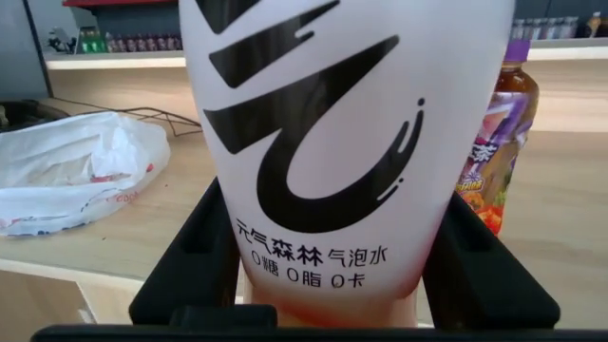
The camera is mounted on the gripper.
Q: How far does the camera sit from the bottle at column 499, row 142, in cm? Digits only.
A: 29.0
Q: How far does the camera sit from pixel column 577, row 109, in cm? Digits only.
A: 60.6
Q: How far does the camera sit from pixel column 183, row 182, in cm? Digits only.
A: 52.8
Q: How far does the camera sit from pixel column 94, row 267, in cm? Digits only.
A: 36.8
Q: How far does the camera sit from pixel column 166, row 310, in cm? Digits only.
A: 6.5
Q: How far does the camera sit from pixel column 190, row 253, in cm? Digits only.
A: 8.1
